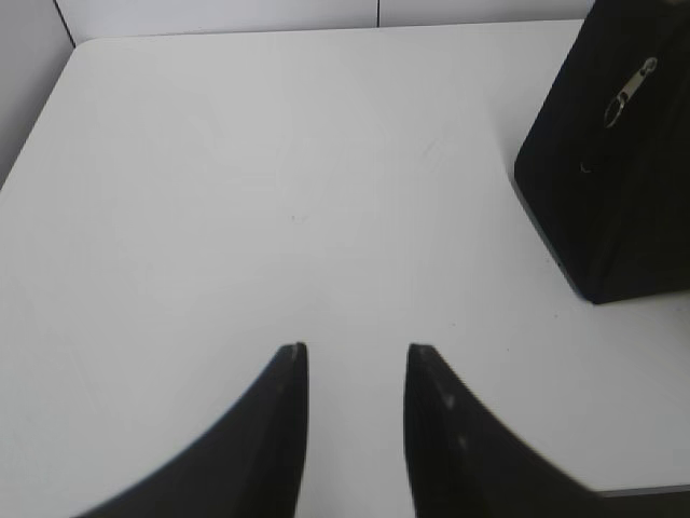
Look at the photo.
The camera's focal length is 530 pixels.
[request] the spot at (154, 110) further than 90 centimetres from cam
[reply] No
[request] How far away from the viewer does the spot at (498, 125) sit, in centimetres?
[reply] 57.0 centimetres
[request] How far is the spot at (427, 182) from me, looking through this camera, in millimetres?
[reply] 512 millimetres
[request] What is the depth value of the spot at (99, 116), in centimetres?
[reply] 58.9 centimetres
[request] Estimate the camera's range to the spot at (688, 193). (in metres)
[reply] 0.338 metres
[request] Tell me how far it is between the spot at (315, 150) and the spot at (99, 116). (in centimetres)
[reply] 24.8 centimetres
